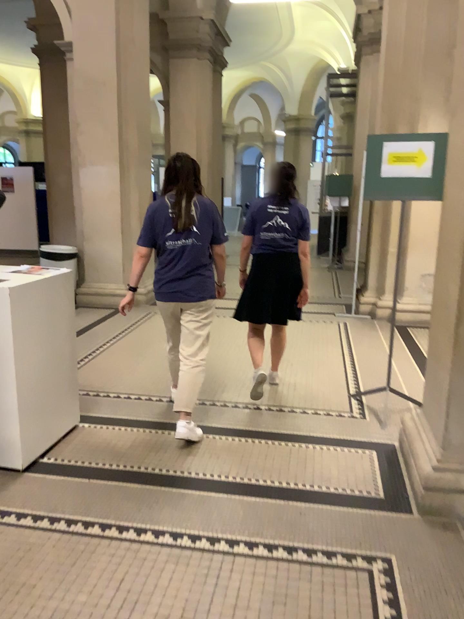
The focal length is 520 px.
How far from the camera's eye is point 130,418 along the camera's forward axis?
3377 mm

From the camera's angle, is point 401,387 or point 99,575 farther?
point 401,387

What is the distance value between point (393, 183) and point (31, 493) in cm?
272

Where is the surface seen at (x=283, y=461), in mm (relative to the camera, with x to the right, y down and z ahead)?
(285, 876, 2840)

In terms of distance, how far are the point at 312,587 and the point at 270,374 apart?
2145 millimetres

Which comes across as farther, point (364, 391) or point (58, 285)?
point (364, 391)

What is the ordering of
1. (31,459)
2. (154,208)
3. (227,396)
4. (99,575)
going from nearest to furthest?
(99,575)
(31,459)
(154,208)
(227,396)

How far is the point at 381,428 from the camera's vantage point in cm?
325

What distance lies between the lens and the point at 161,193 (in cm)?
303

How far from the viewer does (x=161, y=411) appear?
11.5 ft

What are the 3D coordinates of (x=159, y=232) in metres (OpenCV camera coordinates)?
(-0.42, -0.42, 3.05)

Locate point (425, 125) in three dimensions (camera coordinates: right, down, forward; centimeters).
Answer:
(119, -108, 314)

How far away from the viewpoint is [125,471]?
2.68 m

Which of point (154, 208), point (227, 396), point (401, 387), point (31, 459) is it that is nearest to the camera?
point (31, 459)

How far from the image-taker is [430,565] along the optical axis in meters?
2.07

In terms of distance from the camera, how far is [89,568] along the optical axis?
2.02 meters

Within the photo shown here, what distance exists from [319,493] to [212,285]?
51.0 inches

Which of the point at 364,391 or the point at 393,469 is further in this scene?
the point at 364,391

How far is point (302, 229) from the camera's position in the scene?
3.59 meters

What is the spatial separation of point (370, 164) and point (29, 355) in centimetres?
238

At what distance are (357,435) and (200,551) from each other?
138 centimetres

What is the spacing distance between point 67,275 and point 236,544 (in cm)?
176

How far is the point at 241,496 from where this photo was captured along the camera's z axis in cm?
253
